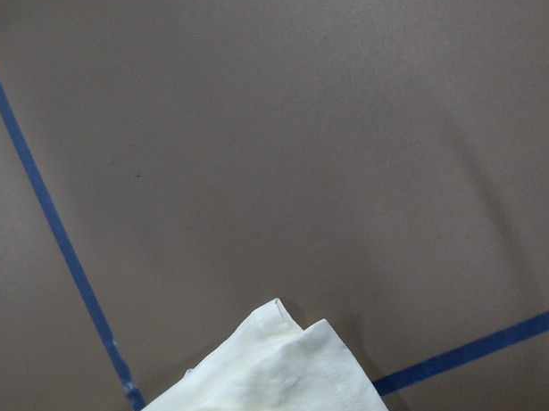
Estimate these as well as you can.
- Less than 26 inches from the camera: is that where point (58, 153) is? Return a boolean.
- True
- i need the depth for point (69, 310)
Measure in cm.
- 29.8 centimeters.
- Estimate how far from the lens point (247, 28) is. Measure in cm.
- 26.3 centimeters.
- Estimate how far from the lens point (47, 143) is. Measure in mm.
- 301 millimeters.
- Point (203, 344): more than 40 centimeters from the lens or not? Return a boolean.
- False
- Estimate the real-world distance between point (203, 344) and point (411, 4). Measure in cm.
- 24.6 centimeters.
